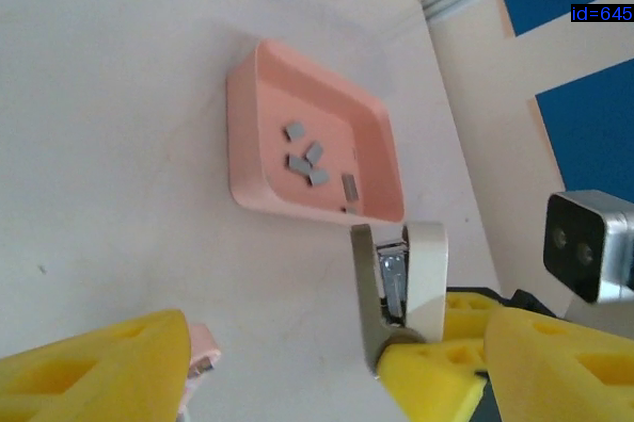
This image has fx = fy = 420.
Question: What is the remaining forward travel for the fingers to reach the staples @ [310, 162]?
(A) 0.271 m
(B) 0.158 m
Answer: A

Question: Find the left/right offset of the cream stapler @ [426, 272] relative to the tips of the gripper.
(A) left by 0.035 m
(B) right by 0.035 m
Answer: B

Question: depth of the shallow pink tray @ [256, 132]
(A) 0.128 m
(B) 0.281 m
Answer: B

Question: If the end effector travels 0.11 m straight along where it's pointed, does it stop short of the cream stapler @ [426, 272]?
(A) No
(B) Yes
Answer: A

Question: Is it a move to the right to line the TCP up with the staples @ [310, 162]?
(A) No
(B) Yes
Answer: A

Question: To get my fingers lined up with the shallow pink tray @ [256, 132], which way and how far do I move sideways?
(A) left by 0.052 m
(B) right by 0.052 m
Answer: A

